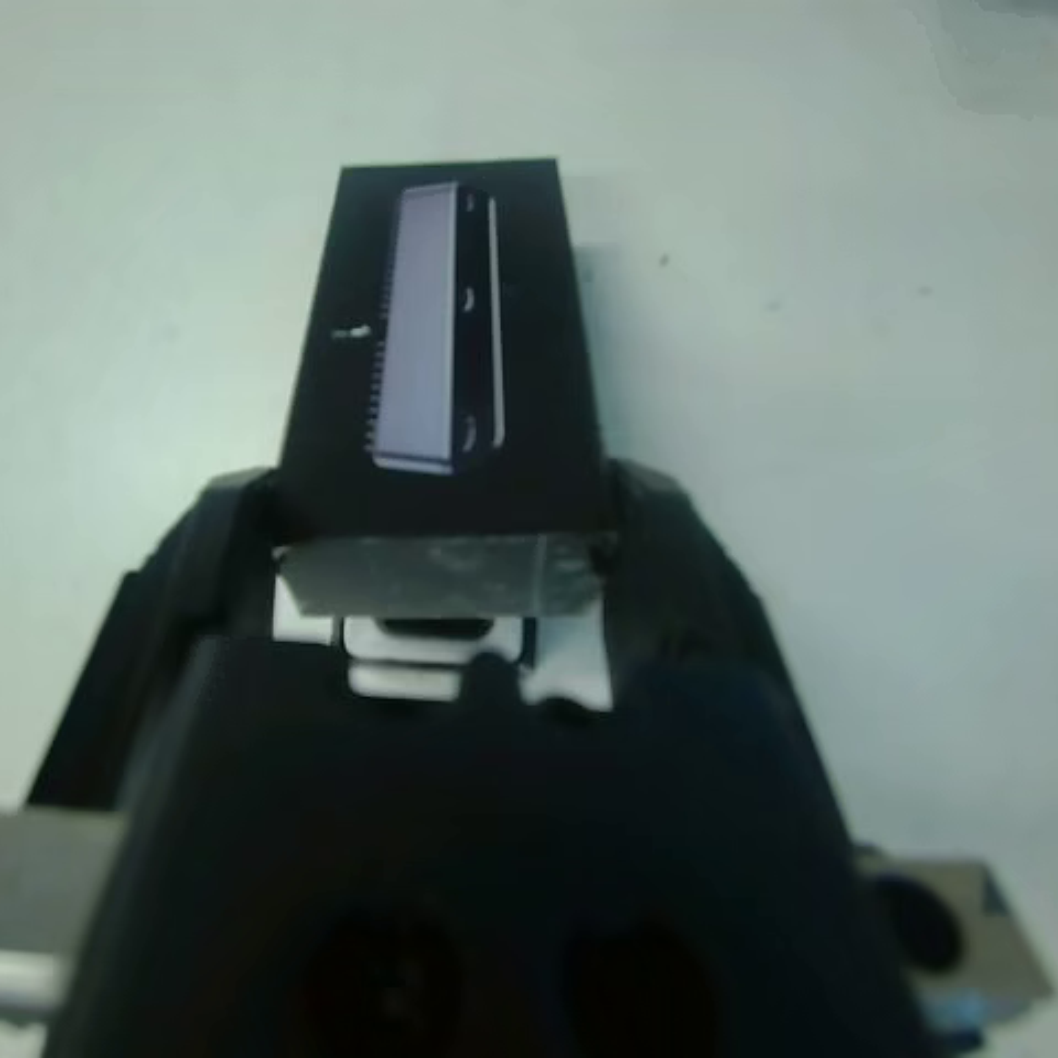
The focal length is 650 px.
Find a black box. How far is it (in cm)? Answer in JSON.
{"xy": [444, 474], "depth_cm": 10.5}
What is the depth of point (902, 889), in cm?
5.3
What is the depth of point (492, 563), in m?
0.10
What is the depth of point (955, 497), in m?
0.16
